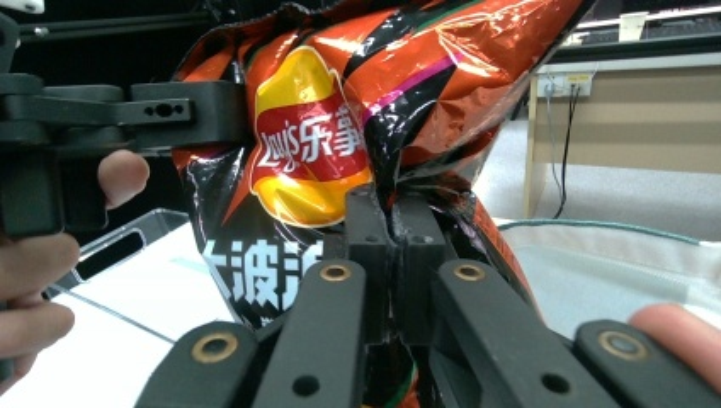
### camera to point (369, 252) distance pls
8.1 cm.

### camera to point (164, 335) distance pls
39.5 cm.

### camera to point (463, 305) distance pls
6.4 cm.

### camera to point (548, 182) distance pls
158.1 cm.

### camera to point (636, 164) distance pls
131.6 cm.

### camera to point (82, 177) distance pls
17.6 cm.

